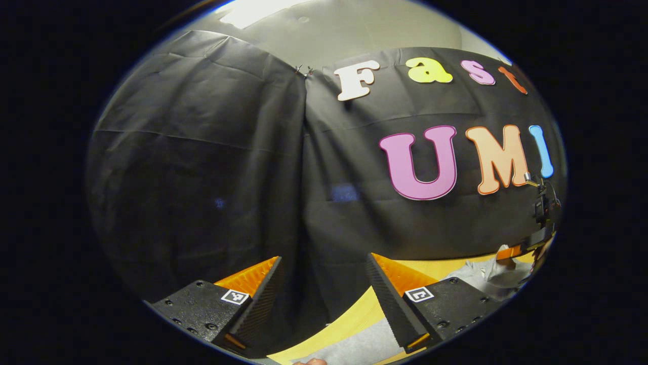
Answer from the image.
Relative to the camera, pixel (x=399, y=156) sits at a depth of 63.3 centimetres.
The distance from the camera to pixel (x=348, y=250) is 74.8 centimetres.
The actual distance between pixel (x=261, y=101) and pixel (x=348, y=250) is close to 89.4 centimetres.
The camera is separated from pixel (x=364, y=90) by 72.2 centimetres.
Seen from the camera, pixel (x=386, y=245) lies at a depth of 68.6 centimetres.
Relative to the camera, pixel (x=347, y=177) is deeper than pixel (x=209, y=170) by 37.6 centimetres.
